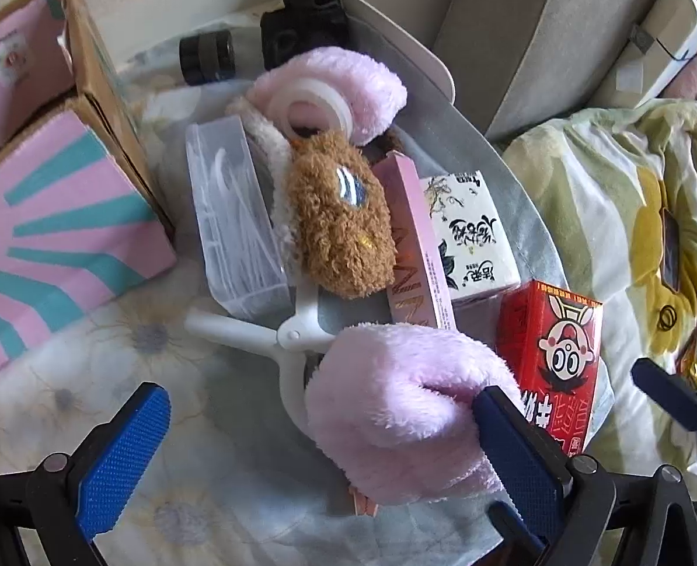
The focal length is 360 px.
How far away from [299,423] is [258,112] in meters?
0.15

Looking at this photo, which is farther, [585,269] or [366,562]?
[585,269]

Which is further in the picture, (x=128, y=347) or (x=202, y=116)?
(x=202, y=116)

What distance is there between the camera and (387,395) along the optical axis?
9.9 cm

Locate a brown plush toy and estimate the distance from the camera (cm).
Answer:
(345, 226), 13.4 cm

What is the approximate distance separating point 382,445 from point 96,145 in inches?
5.49

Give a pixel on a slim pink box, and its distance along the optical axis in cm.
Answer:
(418,244), 15.9 cm

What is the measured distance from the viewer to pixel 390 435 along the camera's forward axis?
0.333ft

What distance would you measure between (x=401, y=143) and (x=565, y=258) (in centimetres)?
30.3

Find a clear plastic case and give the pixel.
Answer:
(234, 220)

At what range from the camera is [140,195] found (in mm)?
128

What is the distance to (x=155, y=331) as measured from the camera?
0.532ft

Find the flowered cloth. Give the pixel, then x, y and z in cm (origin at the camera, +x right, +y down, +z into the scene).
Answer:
[117,337], at (-12.1, 2.8, 15.9)

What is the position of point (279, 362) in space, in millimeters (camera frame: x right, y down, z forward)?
(-30, 36, 155)

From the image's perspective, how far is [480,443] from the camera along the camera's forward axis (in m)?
0.10

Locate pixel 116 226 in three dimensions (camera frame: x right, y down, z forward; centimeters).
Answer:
(-9.9, -2.5, 13.0)

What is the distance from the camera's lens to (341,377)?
0.356ft

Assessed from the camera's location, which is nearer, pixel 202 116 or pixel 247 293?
pixel 247 293

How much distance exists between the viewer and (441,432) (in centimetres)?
10.4

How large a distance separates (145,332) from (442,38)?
0.48m

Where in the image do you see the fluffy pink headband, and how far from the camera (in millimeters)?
(397, 401), 99 millimeters

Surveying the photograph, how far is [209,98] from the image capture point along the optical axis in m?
0.21
